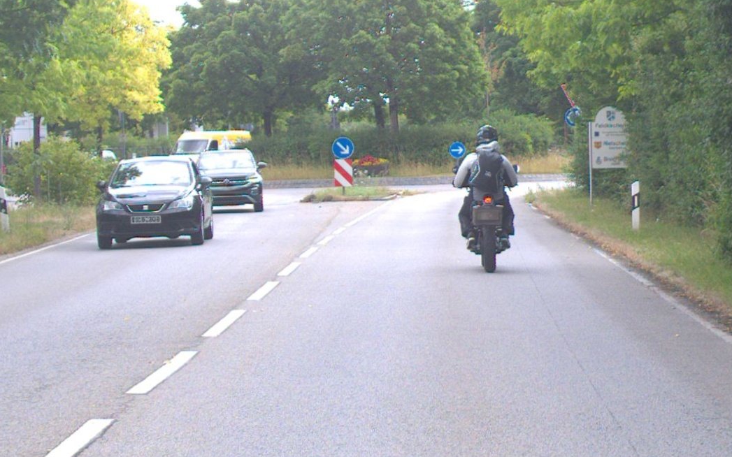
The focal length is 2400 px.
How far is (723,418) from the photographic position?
13597mm

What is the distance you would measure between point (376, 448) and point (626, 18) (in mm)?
29693

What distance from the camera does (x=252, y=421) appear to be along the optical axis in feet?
43.3

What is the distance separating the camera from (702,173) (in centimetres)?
4192

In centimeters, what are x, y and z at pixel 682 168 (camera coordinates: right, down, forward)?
(596, -112, 4497)

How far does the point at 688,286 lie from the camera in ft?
84.8

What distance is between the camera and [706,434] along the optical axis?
42.0 ft

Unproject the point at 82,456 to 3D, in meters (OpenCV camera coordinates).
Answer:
(-1.36, 1.09, 11.61)

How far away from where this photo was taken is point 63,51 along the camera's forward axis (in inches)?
1699

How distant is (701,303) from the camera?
23532mm

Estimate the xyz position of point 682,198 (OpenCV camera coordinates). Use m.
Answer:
(6.30, -0.59, 47.62)

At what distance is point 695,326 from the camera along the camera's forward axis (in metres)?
20.5

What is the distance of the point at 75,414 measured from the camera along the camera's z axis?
44.2 ft
